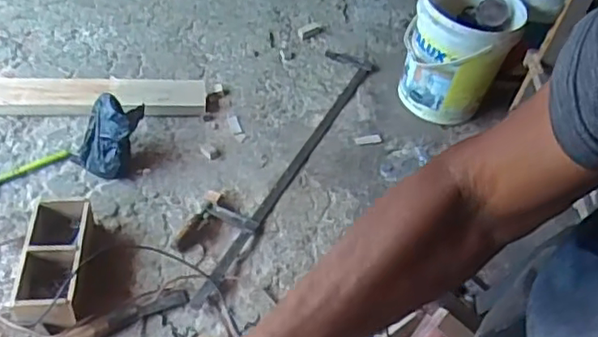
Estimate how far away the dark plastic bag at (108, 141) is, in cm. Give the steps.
Endpoints: (115, 97), (91, 173)
Actual size ≈ 21.8 cm
Apparent size = √((115 - 91)² + (173 - 97)²) = 80 px
Focal length ≈ 620 px
Depth = focal length × actual size / apparent size = 620 × 21.8 / 80 = 168.9 cm
